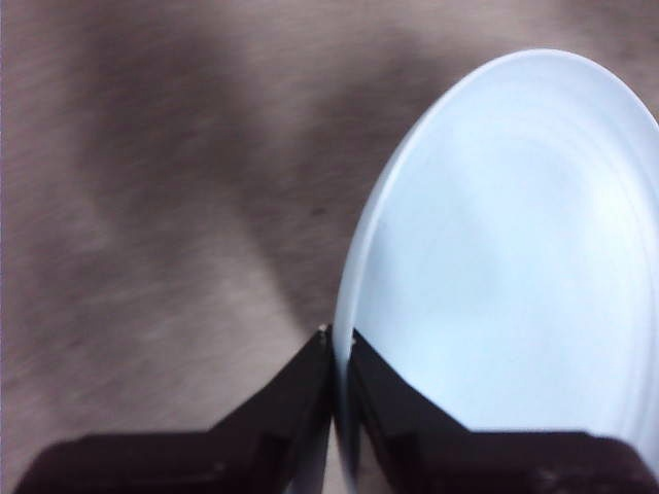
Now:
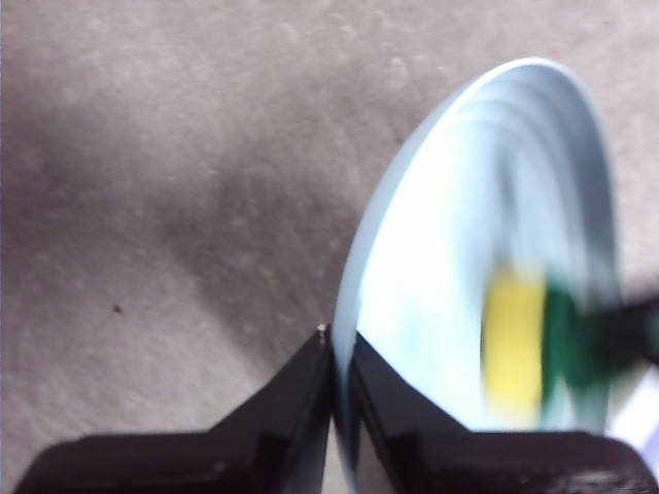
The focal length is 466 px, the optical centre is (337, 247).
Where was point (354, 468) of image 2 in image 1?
on the gripper
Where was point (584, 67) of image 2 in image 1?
out of view
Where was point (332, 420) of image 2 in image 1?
on the gripper
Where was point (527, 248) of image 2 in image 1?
out of view
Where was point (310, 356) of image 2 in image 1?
on the gripper
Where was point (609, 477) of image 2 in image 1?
on the gripper
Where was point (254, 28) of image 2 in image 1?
out of view
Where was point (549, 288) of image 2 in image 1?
out of view
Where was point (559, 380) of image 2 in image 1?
out of view
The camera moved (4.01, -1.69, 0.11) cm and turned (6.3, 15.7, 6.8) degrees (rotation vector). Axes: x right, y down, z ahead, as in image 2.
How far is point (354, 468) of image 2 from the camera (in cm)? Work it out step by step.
Same point in image 1: it moves with the camera, so can't triangulate
Depth by eye: about 10.5 cm
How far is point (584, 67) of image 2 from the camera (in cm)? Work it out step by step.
Same point in image 1: out of view, so can't triangulate
Depth by eye: about 40.2 cm
